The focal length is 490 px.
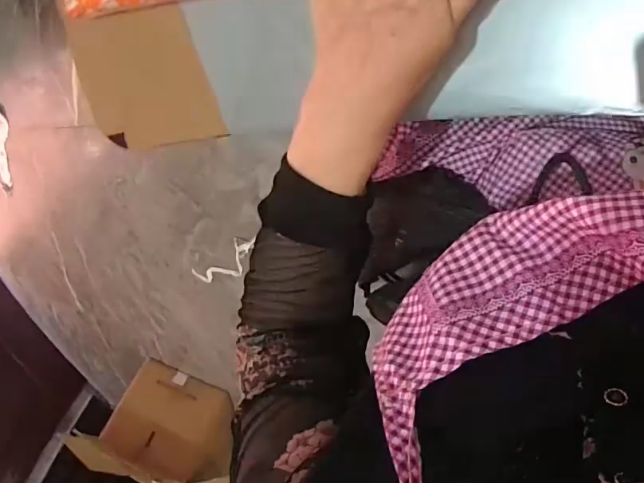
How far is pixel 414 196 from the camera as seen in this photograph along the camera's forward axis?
1.296ft

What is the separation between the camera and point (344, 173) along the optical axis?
29.7cm

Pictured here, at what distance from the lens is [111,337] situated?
1781 mm

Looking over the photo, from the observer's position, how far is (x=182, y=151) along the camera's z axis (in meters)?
1.100

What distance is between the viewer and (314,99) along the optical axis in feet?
0.928

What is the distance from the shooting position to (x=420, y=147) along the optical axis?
0.380m

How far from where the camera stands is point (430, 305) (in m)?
0.254

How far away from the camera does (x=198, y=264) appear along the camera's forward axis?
1343 mm
